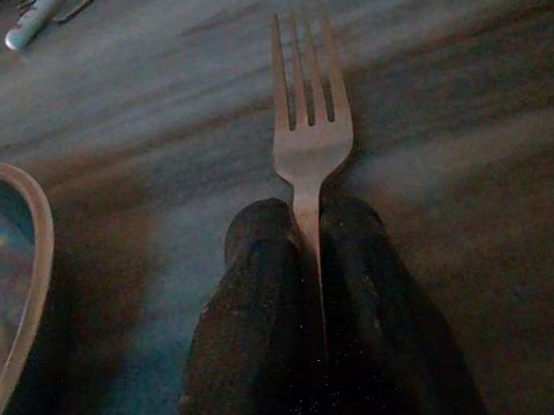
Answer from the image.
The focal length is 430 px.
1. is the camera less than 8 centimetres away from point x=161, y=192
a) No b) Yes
a)
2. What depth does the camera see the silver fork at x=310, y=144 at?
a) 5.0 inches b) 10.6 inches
a)
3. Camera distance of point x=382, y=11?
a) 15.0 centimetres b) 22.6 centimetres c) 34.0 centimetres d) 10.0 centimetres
a)
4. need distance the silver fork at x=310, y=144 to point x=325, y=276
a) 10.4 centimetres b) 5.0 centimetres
b)
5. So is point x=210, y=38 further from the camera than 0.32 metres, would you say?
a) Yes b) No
b)
